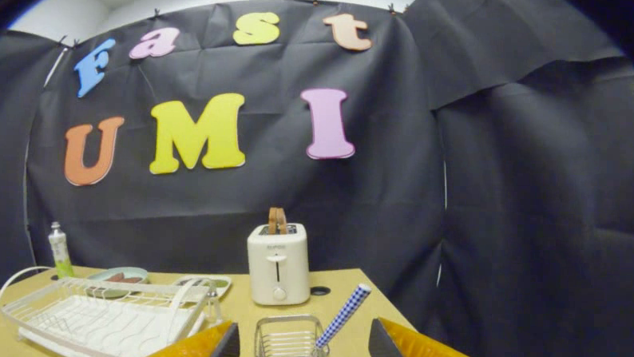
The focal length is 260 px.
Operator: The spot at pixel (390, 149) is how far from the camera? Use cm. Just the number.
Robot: 91.4
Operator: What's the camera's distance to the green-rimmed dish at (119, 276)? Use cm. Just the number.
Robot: 52.7
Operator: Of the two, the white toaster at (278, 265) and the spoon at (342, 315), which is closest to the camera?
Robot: spoon
